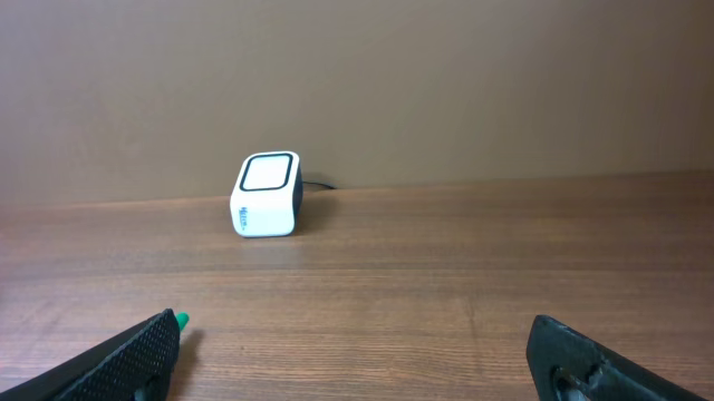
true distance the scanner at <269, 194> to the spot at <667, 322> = 449 millimetres.
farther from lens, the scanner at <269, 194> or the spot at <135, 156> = The spot at <135, 156>.
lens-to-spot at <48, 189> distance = 699 millimetres.
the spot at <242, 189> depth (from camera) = 516 millimetres.
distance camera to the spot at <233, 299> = 400 millimetres.
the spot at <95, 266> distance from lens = 490 millimetres.
